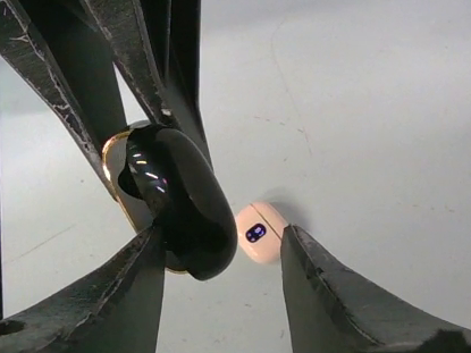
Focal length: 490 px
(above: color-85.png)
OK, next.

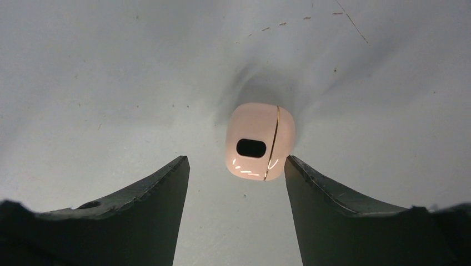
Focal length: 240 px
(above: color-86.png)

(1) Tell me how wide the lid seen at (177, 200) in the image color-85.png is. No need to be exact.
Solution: Around 33 mm
